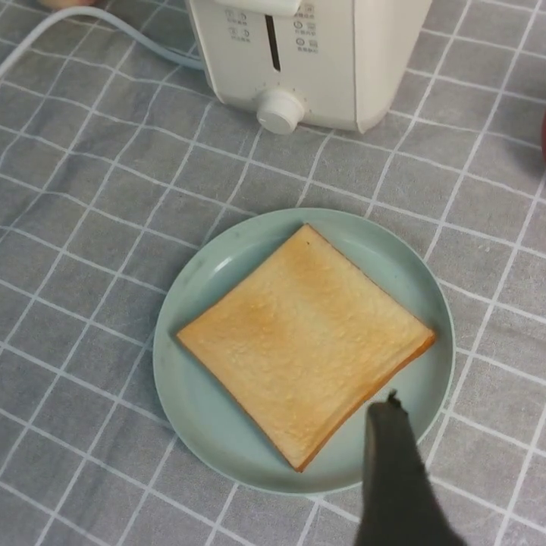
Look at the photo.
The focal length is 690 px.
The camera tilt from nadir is 26°.
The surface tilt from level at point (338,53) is 89°.
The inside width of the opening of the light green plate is 177 mm.
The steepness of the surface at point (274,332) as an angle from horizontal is 16°.
